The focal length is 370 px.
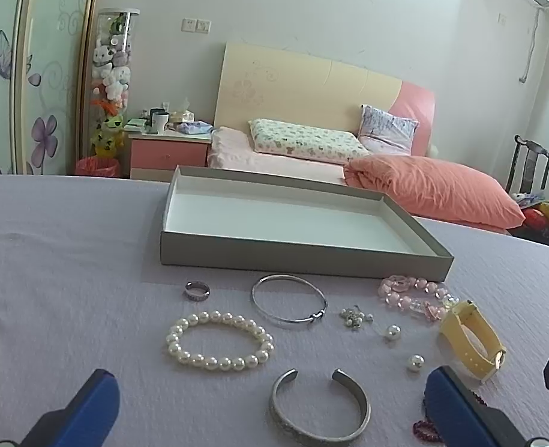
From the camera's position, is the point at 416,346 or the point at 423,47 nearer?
the point at 416,346

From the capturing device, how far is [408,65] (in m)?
2.316

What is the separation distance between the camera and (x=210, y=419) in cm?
19.6

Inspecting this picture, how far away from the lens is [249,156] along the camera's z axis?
1.832 meters

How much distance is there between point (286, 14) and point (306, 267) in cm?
219.2

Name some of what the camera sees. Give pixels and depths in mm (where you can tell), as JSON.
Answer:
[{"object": "small ring", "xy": [197, 290]}, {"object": "yellow watch", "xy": [471, 339]}, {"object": "open silver cuff", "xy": [320, 416], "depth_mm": 213}, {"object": "pink bead bracelet", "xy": [414, 293]}, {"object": "thin silver bangle", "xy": [290, 299]}, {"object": "grey tray", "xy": [306, 258], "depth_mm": 358}]

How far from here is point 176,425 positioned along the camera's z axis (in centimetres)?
18.7

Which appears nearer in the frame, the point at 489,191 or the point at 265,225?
the point at 265,225

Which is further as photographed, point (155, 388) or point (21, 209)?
point (21, 209)

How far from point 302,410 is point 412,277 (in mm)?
235

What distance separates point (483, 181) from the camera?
4.613ft

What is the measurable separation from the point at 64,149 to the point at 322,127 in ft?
5.267

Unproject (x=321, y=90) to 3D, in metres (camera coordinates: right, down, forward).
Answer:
(0.295, -0.856, 2.244)

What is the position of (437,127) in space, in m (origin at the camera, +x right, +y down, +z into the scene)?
(1.219, -0.758, 2.542)

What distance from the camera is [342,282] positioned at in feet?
1.208

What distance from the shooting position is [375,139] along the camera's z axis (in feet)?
7.514

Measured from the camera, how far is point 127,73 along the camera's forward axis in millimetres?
1926

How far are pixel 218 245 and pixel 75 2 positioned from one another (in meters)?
2.082
